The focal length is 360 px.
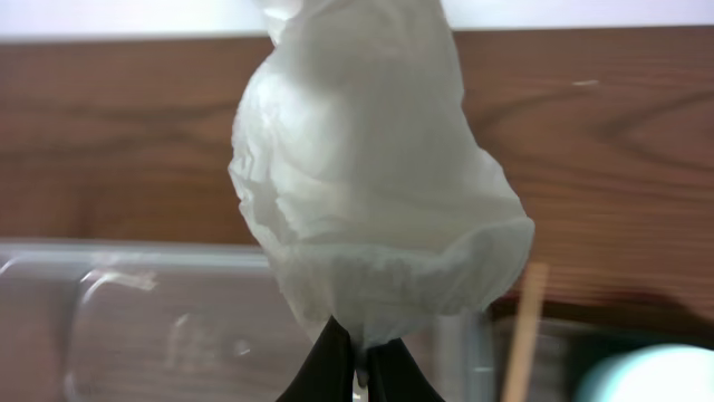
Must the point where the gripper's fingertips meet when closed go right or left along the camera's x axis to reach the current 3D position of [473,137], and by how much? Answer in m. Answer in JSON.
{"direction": "right", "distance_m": 0.099}

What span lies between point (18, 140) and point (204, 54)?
0.199 metres

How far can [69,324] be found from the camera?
0.299 metres

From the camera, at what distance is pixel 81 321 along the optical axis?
0.981ft

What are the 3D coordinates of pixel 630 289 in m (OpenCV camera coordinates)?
(0.205, 0.067, 0.271)

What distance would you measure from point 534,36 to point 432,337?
0.927 feet

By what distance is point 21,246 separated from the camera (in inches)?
12.66

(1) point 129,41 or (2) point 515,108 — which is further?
(1) point 129,41

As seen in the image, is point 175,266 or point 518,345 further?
point 175,266

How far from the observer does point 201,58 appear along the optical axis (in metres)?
0.354

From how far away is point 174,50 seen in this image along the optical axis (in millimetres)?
359

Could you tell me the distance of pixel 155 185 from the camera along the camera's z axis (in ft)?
1.066

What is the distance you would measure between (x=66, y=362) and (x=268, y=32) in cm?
33.7

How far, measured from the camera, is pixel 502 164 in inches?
11.94

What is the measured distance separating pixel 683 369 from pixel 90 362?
42.9cm

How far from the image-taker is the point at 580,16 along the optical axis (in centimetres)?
31.9

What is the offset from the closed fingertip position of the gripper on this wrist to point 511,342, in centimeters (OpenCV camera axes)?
(11.3, 7.0, 17.0)

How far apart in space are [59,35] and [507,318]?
50.8 cm

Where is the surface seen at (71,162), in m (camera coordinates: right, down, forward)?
(-0.272, -0.037, 0.338)

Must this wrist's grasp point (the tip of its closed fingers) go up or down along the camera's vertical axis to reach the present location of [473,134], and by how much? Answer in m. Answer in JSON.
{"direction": "up", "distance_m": 0.091}

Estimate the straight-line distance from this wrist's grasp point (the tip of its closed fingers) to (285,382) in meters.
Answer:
0.214

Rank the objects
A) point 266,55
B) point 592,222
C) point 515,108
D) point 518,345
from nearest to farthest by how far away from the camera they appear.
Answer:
point 518,345
point 592,222
point 515,108
point 266,55

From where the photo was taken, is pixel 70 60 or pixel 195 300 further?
pixel 70 60

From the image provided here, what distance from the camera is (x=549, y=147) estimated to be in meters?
0.304

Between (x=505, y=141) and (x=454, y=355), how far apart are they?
0.587 feet

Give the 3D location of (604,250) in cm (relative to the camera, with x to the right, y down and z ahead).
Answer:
(19.0, 3.8, 28.0)

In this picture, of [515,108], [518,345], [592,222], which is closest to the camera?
[518,345]
